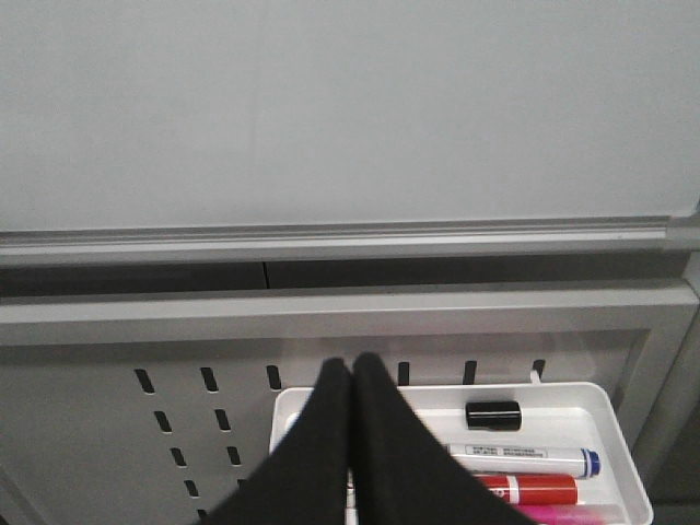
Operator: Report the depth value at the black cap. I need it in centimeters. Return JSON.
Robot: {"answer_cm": 35.3}
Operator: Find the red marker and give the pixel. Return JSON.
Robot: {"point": [536, 488]}
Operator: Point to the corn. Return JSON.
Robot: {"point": null}
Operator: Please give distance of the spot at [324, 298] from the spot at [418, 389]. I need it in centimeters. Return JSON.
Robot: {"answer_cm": 9.5}
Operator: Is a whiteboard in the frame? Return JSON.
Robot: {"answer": true}
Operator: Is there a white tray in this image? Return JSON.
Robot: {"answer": true}
